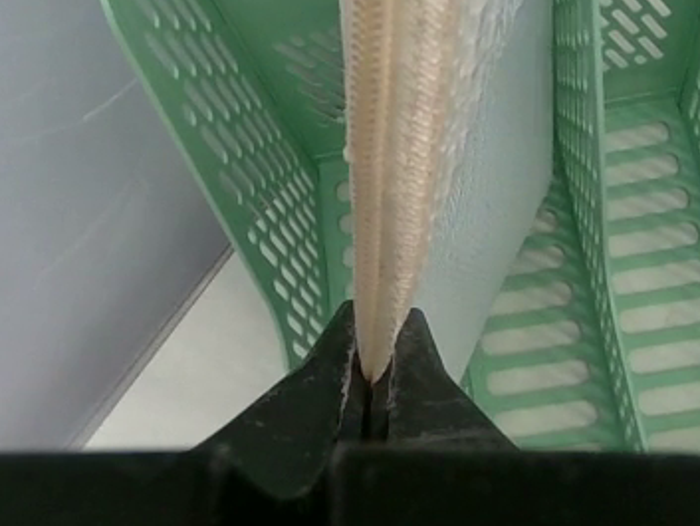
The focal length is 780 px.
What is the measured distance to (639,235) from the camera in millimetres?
456

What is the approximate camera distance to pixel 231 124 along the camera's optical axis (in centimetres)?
35.7

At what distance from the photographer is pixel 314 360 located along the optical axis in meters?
0.113

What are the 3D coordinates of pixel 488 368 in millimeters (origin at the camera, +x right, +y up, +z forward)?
(81, -61, 452)

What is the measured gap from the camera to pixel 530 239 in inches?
18.68

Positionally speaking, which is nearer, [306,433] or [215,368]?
[306,433]

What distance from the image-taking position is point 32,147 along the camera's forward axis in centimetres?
39.3

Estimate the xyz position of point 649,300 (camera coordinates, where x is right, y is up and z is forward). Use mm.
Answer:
(174, -22, 439)

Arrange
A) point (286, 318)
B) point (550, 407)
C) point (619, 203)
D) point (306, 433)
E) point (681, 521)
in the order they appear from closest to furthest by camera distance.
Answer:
point (681, 521), point (306, 433), point (286, 318), point (550, 407), point (619, 203)

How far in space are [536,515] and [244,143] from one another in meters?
0.352

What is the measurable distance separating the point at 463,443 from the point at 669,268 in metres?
0.402

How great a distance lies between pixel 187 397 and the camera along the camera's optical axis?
494 mm

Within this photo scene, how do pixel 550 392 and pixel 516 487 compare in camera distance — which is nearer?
pixel 516 487

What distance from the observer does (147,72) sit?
27.5cm

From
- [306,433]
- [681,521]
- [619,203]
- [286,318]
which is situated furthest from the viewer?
[619,203]

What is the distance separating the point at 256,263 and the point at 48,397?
0.217 metres

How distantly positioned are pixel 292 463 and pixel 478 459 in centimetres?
4.4

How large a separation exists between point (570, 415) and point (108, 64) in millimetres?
310

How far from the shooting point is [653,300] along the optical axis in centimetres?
43.9

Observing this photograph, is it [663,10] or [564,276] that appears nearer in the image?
[663,10]

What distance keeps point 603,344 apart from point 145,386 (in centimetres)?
28.3

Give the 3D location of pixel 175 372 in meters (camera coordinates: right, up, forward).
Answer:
(-0.109, -0.068, 0.503)

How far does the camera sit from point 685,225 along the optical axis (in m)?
0.451
